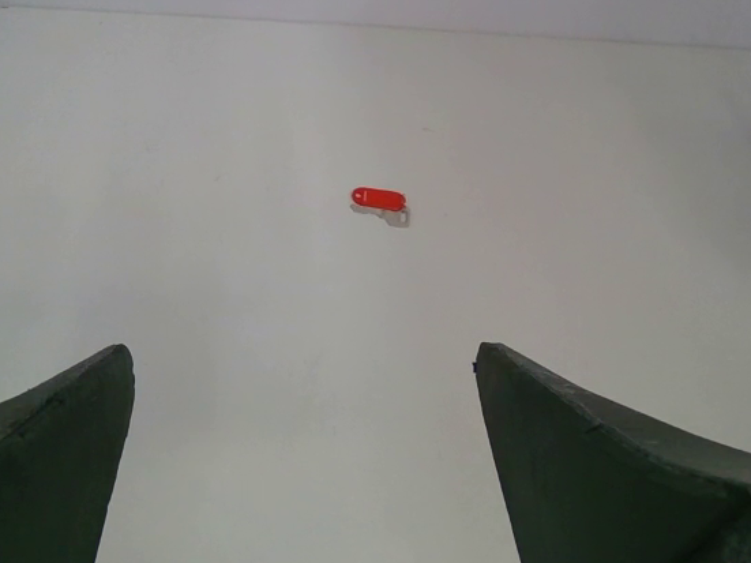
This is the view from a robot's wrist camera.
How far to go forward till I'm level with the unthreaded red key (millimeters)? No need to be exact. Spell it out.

Three hundred nine millimetres.

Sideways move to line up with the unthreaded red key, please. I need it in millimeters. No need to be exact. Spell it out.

Fifty-eight millimetres to the right.

